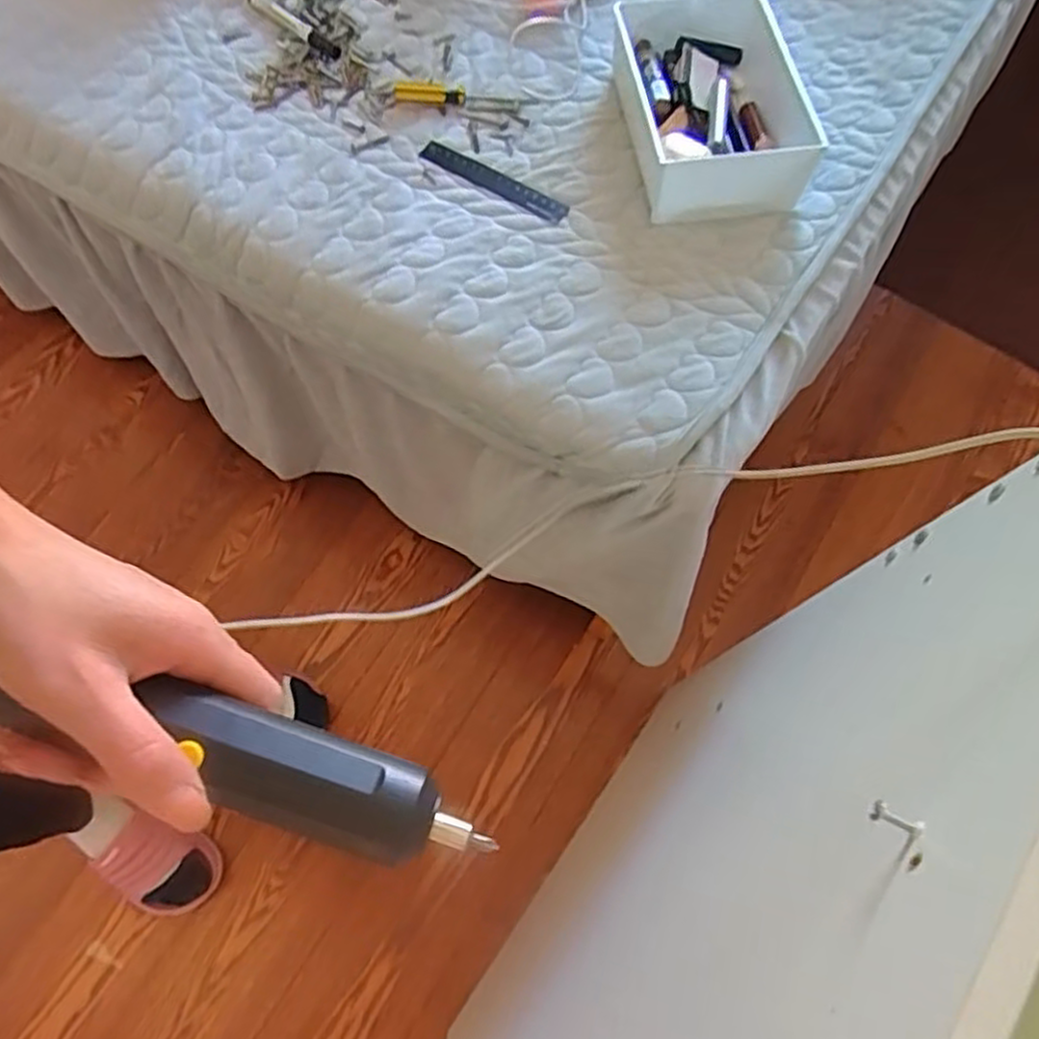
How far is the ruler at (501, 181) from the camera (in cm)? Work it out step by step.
Opposite edges: (424, 147), (565, 219)
True size ≈ 14.9 cm
Size in pixels = sqrt((565 - 424)^2 + (219 - 147)^2) = 158 px
Focal length ≈ 740 px
Distance from the camera = focal length * true size / size in pixels = 740 * 14.9 / 158 = 69.8 cm
